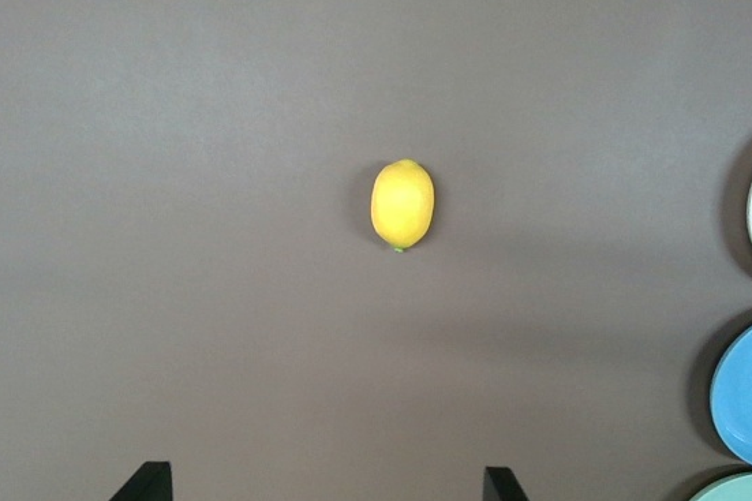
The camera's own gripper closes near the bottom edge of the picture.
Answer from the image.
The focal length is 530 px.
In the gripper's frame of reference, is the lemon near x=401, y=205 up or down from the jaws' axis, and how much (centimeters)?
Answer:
11.5 up
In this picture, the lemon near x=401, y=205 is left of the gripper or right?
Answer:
right
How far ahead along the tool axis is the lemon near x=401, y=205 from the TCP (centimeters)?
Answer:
35.8
